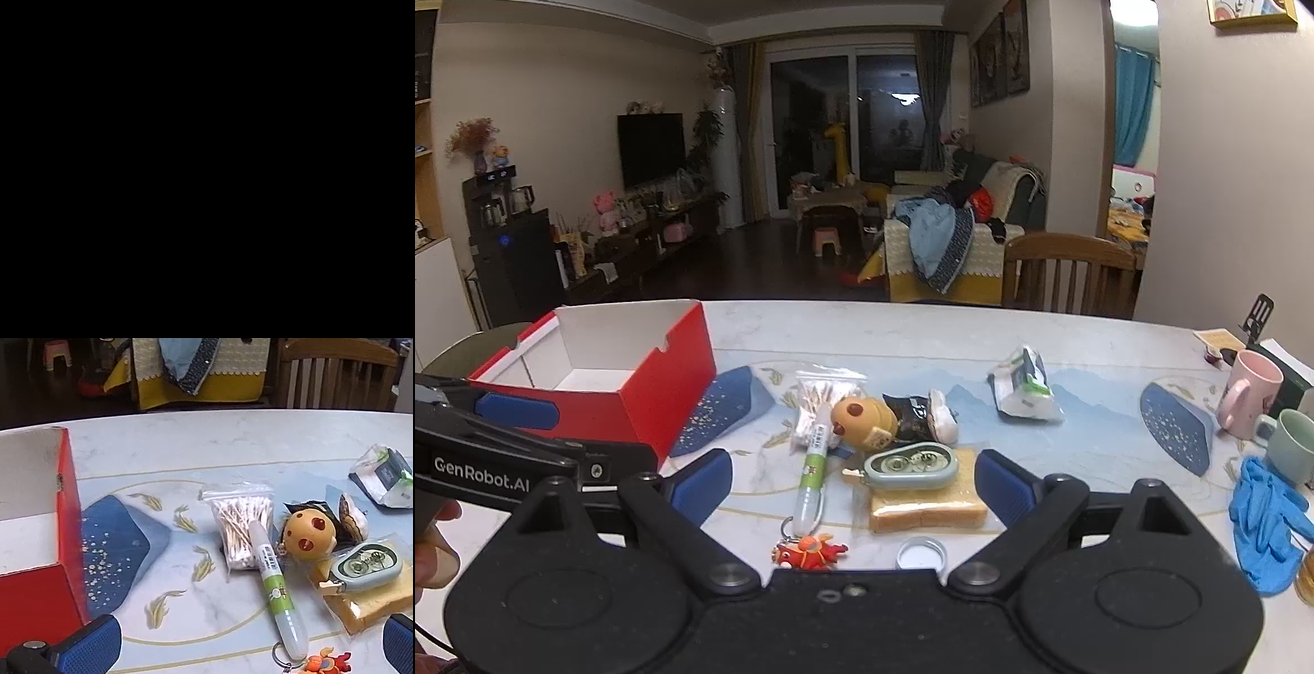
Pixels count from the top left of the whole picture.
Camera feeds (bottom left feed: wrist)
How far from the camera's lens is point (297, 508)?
1.479 feet

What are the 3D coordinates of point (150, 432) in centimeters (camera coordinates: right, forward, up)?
(-9.2, 64.8, 11.8)

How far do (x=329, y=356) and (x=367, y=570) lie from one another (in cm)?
105.1

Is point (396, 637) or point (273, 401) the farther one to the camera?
point (273, 401)

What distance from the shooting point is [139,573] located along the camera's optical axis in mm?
405

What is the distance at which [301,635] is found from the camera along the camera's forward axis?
0.327 m

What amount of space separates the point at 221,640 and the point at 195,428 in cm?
40.1

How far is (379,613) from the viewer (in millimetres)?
347

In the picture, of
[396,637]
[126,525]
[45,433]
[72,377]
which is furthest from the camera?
[72,377]

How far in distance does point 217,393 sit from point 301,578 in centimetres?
180.9

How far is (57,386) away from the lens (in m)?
2.758

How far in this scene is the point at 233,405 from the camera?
219.5 centimetres

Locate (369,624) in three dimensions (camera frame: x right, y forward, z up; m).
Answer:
(0.150, 0.347, -0.110)

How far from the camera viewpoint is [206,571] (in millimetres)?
408

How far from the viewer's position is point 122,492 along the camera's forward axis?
1.679 ft

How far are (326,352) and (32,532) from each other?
108.0 cm

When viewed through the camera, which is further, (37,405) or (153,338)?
(37,405)
